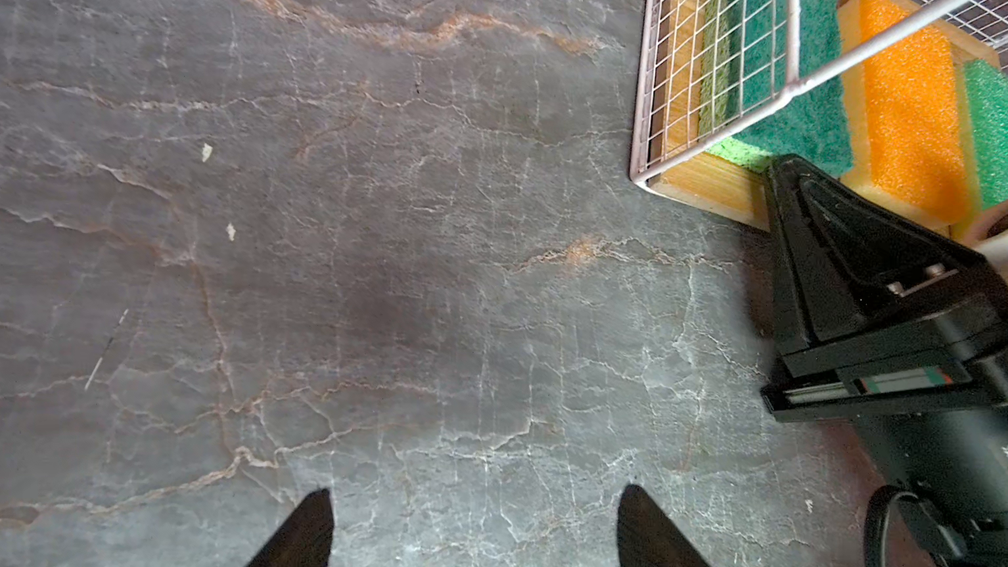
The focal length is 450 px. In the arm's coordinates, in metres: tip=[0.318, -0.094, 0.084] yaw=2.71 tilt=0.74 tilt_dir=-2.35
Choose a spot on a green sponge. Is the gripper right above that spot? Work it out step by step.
Green sponge: at (736, 37)
Going straight down, the gripper lands at: (407, 452)
Gap right in the picture ≈ 0.148 m
Gap up in the picture ≈ 0.174 m
Picture right, in the arm's axes = (cos(yaw), sin(yaw)) = (cos(2.71), sin(2.71)) = (-0.908, 0.418)
Picture up, in the arm's axes = (-sin(yaw), cos(yaw)) = (-0.418, -0.908)
Move = gap right × picture right + gap up × picture up = 0.148 × (-0.908, 0.418) + 0.174 × (-0.418, -0.908) = (-0.207, -0.096) m
New position = tip + move = (0.318, -0.094) + (-0.207, -0.096) = (0.111, -0.190) m
Length of the move = √((-0.207)² + (-0.096)²) = 0.228 m
Lined up (within 0.02 m)? 0.228 ≥ 0.02, so no
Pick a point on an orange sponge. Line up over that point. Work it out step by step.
Orange sponge: at (907, 171)
Going straight down, the gripper lands at: (407, 452)
Gap right in the picture ≈ 0.252 m
Gap up in the picture ≈ 0.122 m
Picture right, in the arm's axes = (cos(yaw), sin(yaw)) = (cos(2.71), sin(2.71)) = (-0.908, 0.418)
Picture up, in the arm's axes = (-sin(yaw), cos(yaw)) = (-0.418, -0.908)
Move = gap right × picture right + gap up × picture up = 0.252 × (-0.908, 0.418) + 0.122 × (-0.418, -0.908) = (-0.280, -0.005) m
New position = tip + move = (0.318, -0.094) + (-0.280, -0.005) = (0.038, -0.099) m
Length of the move = √((-0.280)² + (-0.005)²) = 0.280 m
Lined up to begin with (within 0.02 m)? 0.280 ≥ 0.02, so no
